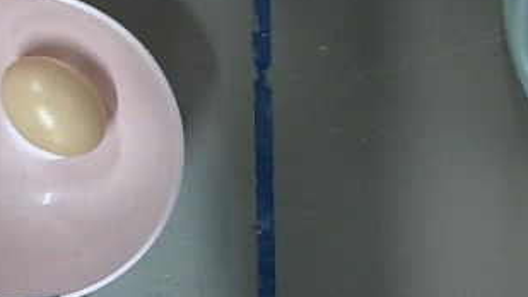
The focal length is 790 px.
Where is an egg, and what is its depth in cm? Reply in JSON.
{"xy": [53, 106], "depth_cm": 38.5}
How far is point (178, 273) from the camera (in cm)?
44.3
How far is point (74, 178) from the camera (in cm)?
42.1
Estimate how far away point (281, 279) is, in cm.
44.6
